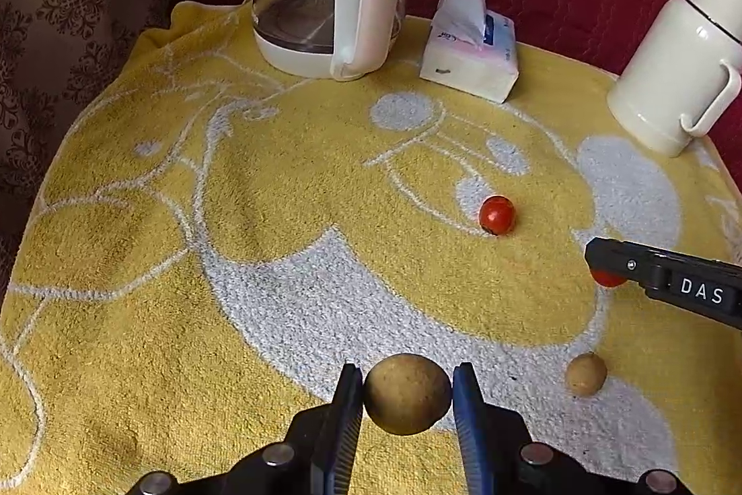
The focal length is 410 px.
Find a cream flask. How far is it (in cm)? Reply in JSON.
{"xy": [684, 61], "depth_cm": 33.4}
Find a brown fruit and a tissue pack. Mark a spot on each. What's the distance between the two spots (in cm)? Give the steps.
Brown fruit: pixel (407, 395), depth ≈ 10.9 cm
Tissue pack: pixel (471, 41), depth ≈ 34.7 cm
Gap across the image ≈ 25.7 cm
Depth gap = 34.7 - 10.9 = 23.8 cm
Distance = √(gap across the image² + depth gap²) = √(25.7² + 23.8²) = 35.0 cm
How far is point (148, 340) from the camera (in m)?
0.20
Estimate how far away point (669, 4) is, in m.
0.33
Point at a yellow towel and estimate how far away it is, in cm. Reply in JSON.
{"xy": [155, 256], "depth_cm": 22.8}
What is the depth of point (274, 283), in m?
0.24
